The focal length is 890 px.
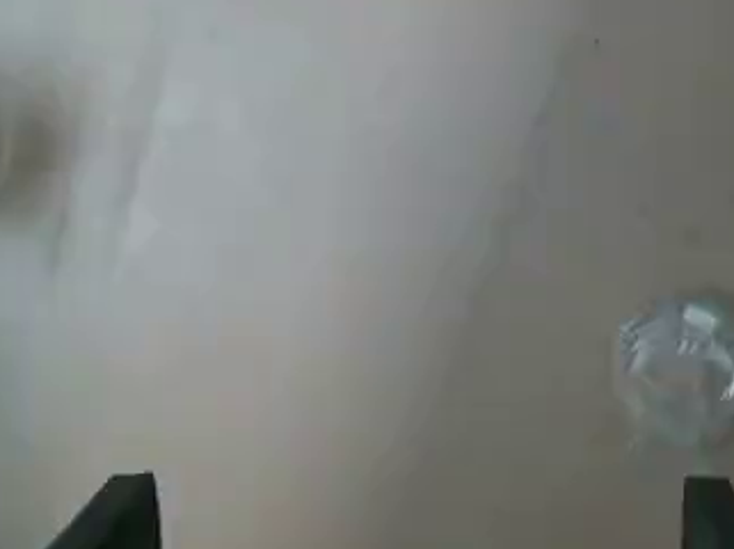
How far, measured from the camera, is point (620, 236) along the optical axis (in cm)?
52.0

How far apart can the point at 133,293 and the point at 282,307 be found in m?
0.120

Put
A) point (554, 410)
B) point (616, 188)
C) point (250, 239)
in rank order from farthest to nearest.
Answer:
1. point (250, 239)
2. point (554, 410)
3. point (616, 188)

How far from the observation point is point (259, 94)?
1.948 feet

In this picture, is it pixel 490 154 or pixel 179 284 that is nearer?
pixel 490 154

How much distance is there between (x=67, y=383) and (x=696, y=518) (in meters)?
0.644

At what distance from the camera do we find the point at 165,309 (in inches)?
25.97

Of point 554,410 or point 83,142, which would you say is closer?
point 554,410

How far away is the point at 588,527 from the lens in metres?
0.569

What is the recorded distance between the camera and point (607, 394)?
1.788ft

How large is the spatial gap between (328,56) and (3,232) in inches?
11.84

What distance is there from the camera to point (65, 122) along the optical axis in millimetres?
660

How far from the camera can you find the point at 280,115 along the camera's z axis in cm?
59.1

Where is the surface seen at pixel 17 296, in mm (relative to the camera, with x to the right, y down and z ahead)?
(-262, 14, 711)

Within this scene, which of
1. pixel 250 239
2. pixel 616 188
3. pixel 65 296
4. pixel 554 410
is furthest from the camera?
pixel 65 296

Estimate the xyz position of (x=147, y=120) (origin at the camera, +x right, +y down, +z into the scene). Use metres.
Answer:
(-0.151, -0.109, 0.632)

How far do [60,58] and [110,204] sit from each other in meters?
0.111

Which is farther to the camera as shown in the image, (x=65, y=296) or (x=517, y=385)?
(x=65, y=296)

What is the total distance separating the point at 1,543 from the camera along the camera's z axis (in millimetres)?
770

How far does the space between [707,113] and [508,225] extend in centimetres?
13.8

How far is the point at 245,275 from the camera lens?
0.628 m

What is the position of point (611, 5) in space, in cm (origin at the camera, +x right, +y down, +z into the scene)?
(14.2, -15.6, 49.1)

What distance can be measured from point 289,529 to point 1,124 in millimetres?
364
